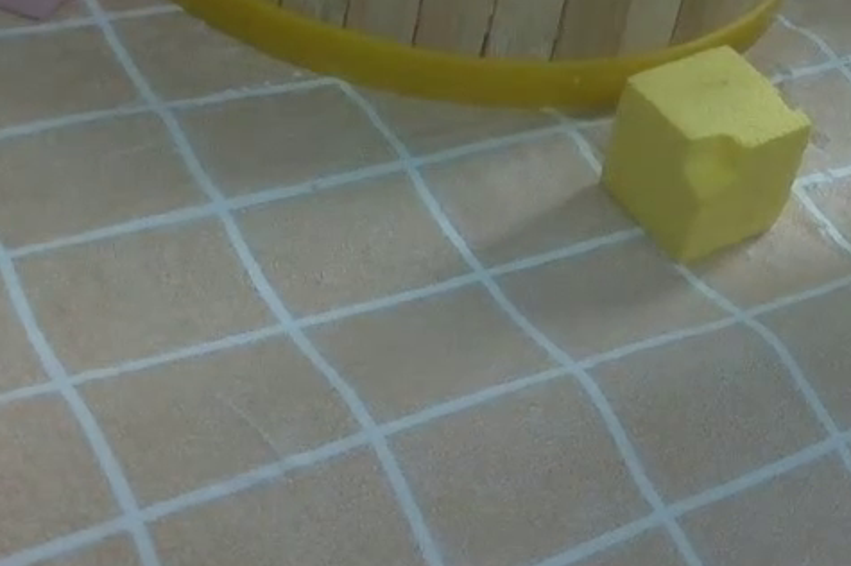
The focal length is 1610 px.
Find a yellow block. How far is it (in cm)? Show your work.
Position in the image: (710, 137)
Edge pixels: (629, 82), (774, 221)
Span in pixels = √((774 - 629)² + (221 - 82)²) = 201 px
Actual span ≈ 5.3 cm
Distance = focal length × actual span / span in pixels = 1610 × 5.3 / 201 = 42.5 cm
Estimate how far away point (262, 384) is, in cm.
33.5
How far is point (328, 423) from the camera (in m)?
0.330
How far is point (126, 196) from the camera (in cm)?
36.9
